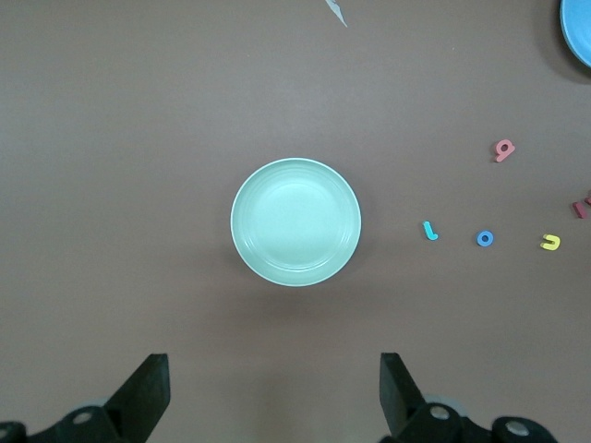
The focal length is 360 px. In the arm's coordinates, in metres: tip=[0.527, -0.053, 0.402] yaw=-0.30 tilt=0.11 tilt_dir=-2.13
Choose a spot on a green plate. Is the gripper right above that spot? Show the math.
Green plate: at (296, 214)
Where the gripper would land: (298, 215)
Error right in the image ≈ -0.003 m
Error up in the image ≈ 0.001 m
Image right, in the arm's axes = (cos(yaw), sin(yaw)) = (cos(-0.30), sin(-0.30)) = (0.955, -0.296)
Image up, in the arm's axes = (-sin(yaw), cos(yaw)) = (0.296, 0.955)
Move = error right × image right + error up × image up = -0.003 × (0.955, -0.296) + 0.001 × (0.296, 0.955) = (-0.003, 0.002) m
New position = tip + move = (0.527, -0.053) + (-0.003, 0.002) = (0.524, -0.051) m
Length of the move = √((-0.003)² + 0.002²) = 0.004 m
Lined up (within 0.02 m)? 0.004 < 0.02, so yes
